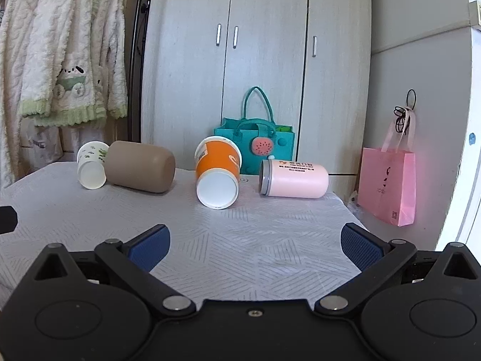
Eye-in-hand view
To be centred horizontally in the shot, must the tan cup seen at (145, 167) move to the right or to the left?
Right
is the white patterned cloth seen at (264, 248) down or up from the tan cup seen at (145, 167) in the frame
Down
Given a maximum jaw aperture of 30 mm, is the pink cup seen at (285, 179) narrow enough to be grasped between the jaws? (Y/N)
N
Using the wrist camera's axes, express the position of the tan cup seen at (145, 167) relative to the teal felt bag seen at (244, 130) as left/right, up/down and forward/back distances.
Left: 130 mm / down: 127 mm / back: 556 mm
